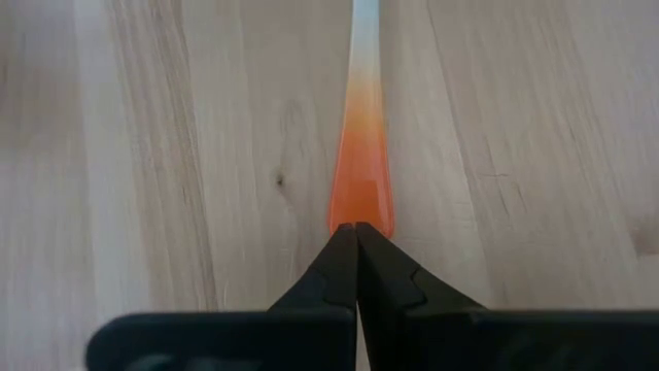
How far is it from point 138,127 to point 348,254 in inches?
3.22

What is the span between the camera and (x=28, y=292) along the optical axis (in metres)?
0.109

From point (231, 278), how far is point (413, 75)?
8.2 centimetres

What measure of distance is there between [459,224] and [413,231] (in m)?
0.013

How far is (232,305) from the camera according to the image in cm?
10.1

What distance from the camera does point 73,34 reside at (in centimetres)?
11.3

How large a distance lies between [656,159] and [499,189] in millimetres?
44

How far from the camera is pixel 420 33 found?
0.099 m

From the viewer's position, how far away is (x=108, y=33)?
4.42 inches

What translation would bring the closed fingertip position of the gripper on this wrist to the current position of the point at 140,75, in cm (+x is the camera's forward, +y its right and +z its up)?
(0.1, -7.3, 5.5)

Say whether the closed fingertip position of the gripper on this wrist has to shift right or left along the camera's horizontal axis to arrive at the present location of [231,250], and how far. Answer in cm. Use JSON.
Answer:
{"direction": "left", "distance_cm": 4.0}

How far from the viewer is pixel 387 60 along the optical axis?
9.9cm

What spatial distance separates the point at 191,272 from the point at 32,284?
0.055 meters

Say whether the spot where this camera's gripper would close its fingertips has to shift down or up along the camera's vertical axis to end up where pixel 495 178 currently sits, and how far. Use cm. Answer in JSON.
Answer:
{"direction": "up", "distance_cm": 2.0}

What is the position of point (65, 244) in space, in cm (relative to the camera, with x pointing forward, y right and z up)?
(10.9, -8.7, -2.0)

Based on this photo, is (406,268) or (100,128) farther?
(100,128)

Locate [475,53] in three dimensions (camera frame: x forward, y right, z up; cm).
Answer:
(9.8, 4.3, 3.9)

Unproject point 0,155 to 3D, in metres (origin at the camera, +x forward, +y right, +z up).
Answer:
(0.113, -0.113, 0.010)

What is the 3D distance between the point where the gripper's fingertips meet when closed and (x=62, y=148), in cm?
10.5

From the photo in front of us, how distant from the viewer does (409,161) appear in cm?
9.7

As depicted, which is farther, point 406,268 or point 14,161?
point 14,161

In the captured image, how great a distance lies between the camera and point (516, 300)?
93 millimetres

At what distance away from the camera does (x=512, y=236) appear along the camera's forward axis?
3.70 inches

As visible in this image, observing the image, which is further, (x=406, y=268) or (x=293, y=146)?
(x=293, y=146)

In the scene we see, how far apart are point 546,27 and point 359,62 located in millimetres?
56
